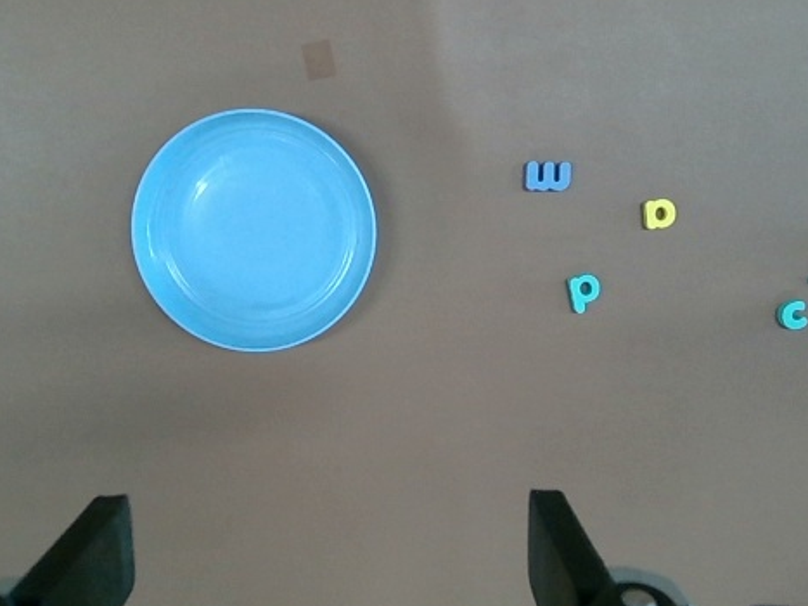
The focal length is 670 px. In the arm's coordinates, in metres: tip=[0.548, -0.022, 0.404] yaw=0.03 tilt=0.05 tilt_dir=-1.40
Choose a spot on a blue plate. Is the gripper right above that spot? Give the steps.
Blue plate: pixel (253, 213)
Going straight down, the gripper lands at: (360, 262)
Error right in the image ≈ -0.088 m
Error up in the image ≈ 0.042 m
Image right, in the arm's axes = (cos(yaw), sin(yaw)) = (cos(0.03), sin(0.03)) = (1.000, 0.030)
Image up, in the arm's axes = (-sin(yaw), cos(yaw)) = (-0.030, 1.000)
Move = error right × image right + error up × image up = -0.088 × (1.000, 0.030) + 0.042 × (-0.030, 1.000) = (-0.089, 0.039) m
New position = tip + move = (0.548, -0.022) + (-0.089, 0.039) = (0.459, 0.017) m
Distance to move = √((-0.089)² + 0.039²) = 0.097 m
Lined up (within 0.02 m)? 0.097 ≥ 0.02, so no
